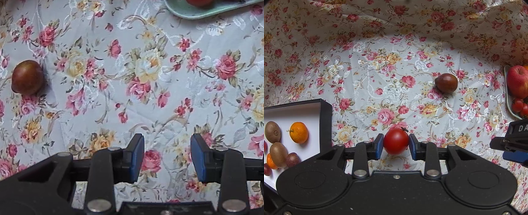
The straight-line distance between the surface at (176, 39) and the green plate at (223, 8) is 5.4 centimetres.
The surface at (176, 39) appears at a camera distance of 20.7 centimetres.
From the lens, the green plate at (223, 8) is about 18.7 centimetres away.
